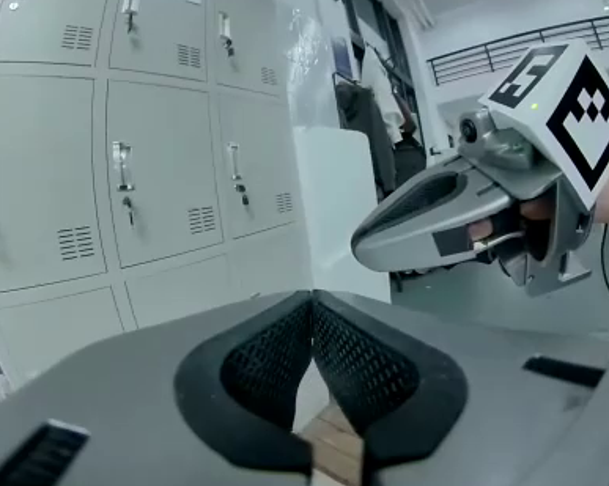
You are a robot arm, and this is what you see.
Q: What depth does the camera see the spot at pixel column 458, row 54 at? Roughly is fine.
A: The depth of the spot at pixel column 458, row 54 is 4167 mm.
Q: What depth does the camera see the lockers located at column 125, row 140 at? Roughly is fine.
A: The depth of the lockers located at column 125, row 140 is 431 mm.
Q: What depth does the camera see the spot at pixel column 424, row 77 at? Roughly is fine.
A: The depth of the spot at pixel column 424, row 77 is 4390 mm.
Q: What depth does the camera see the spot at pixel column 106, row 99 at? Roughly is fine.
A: The depth of the spot at pixel column 106, row 99 is 378 mm.
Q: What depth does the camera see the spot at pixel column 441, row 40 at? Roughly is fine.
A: The depth of the spot at pixel column 441, row 40 is 4229 mm.
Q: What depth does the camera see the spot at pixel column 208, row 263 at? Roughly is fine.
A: The depth of the spot at pixel column 208, row 263 is 632 mm.
